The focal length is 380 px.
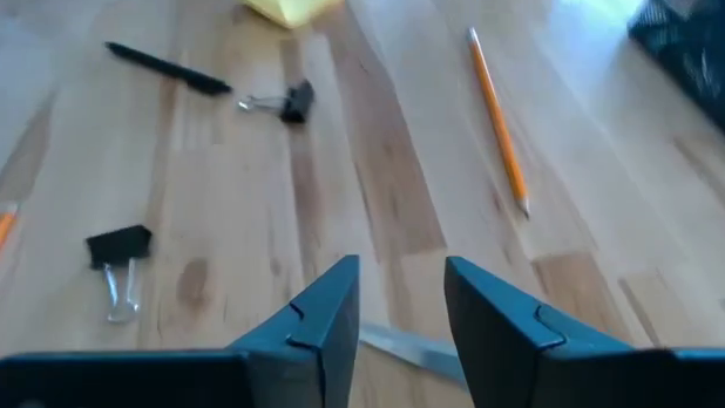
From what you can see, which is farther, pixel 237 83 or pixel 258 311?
pixel 237 83

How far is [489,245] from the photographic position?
228 millimetres

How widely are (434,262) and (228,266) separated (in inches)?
4.86

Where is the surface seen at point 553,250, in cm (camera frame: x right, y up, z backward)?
(11.3, -2.8, -22.3)

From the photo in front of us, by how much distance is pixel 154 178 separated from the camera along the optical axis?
10.62 inches

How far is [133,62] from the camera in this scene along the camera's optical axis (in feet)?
1.120

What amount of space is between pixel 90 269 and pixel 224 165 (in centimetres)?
10.3

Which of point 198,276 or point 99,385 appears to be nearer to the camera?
point 99,385

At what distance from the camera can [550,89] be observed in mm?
294

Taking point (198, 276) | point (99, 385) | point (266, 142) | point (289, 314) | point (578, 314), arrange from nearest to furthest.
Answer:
point (99, 385) → point (289, 314) → point (578, 314) → point (198, 276) → point (266, 142)

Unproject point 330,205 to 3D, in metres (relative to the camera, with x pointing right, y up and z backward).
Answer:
(-0.021, -0.001, -0.249)

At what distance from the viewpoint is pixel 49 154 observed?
0.288 m

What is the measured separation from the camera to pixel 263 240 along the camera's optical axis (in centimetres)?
23.8

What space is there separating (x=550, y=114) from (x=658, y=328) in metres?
0.159

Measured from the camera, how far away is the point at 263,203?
25.3cm

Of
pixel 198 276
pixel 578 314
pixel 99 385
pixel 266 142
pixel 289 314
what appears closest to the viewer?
pixel 99 385

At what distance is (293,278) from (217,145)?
4.89 inches

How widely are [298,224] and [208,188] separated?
7.2 centimetres

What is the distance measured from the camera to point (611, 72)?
302 millimetres

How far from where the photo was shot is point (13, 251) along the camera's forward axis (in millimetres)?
245

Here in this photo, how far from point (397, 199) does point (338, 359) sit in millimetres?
183

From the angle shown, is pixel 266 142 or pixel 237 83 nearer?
pixel 266 142

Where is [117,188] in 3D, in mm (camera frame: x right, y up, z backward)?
(-170, 11, -267)
